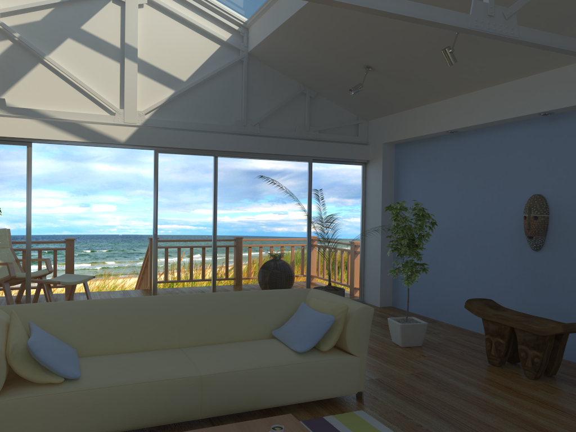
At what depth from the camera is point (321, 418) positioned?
3.06m

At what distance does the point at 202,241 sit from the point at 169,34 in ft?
8.18

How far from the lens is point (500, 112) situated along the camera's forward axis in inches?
192

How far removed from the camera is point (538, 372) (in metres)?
3.84

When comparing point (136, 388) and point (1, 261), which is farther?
point (1, 261)

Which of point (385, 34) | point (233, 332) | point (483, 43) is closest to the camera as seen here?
point (233, 332)

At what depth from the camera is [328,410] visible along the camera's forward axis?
3.22 metres

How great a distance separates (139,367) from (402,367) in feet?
7.32

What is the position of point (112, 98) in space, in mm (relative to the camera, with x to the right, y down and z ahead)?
(-1984, -1328, 5649)

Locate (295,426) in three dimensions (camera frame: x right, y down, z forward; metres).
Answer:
(0.04, 1.05, 2.50)

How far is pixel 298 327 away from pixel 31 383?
1643 mm

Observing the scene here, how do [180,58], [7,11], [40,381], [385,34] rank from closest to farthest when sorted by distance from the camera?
[40,381]
[385,34]
[7,11]
[180,58]

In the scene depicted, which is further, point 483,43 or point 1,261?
point 1,261

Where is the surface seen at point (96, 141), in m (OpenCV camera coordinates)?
(-2.11, -0.82, 5.49)

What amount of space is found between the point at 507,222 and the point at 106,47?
4.72 meters

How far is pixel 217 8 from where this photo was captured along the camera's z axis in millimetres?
6035

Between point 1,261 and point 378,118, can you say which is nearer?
point 1,261

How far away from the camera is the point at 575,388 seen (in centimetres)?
371

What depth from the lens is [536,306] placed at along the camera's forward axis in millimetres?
4711

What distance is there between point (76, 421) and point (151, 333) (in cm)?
85

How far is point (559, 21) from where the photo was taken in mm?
3752

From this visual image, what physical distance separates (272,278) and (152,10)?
11.6 ft

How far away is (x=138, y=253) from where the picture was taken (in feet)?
39.7
